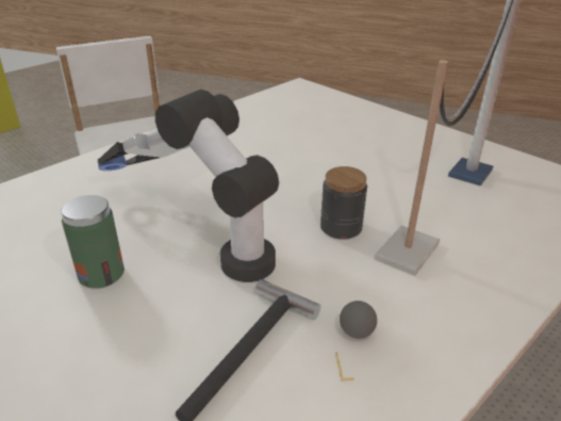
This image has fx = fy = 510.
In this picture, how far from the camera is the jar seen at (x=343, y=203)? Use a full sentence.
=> The camera depth at the jar seen at (x=343, y=203) is 942 millimeters.
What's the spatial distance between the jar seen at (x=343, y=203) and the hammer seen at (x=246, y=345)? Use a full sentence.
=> The actual distance between the jar seen at (x=343, y=203) and the hammer seen at (x=246, y=345) is close to 334 millimeters.
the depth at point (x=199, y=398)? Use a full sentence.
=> From the viewpoint of this photo, point (x=199, y=398) is 665 millimeters away.
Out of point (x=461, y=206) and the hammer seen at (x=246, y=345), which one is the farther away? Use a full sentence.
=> When point (x=461, y=206) and the hammer seen at (x=246, y=345) are compared by camera distance, the farther is point (x=461, y=206).
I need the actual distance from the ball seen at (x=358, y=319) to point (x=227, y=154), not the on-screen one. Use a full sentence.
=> A string stretched from the ball seen at (x=358, y=319) to point (x=227, y=154) would measure 323 millimeters.
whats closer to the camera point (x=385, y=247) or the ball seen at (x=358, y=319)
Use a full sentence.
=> Of point (x=385, y=247) and the ball seen at (x=358, y=319), nearest the camera position is the ball seen at (x=358, y=319).
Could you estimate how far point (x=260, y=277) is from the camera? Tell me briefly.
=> Measured from the camera, point (x=260, y=277) is 885 millimeters away.
